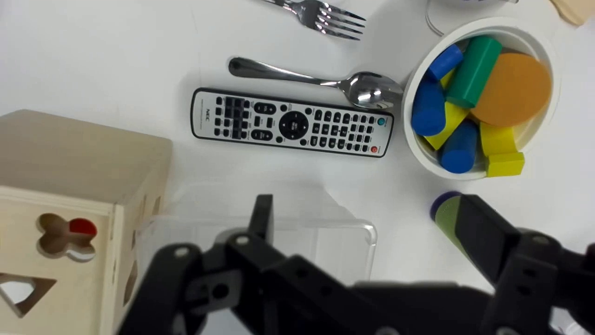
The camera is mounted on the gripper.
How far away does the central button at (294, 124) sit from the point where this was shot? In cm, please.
That's 34.8 cm.
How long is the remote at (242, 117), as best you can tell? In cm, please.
I'd guess 20.7 cm.
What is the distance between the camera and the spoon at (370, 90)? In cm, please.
Roughly 35.0 cm.
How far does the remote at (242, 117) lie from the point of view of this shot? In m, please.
Looks like 0.338 m.
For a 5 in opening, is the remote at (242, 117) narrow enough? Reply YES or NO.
YES.
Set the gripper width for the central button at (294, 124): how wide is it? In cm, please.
It measures about 3.0 cm.
